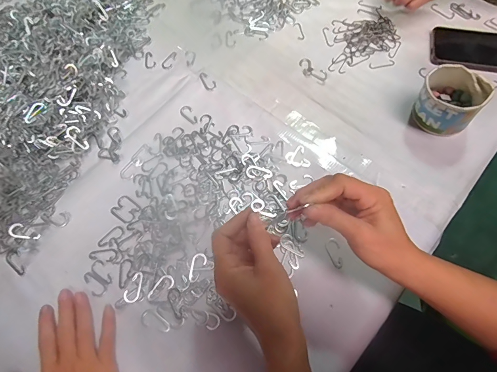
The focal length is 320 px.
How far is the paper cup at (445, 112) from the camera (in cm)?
44.5
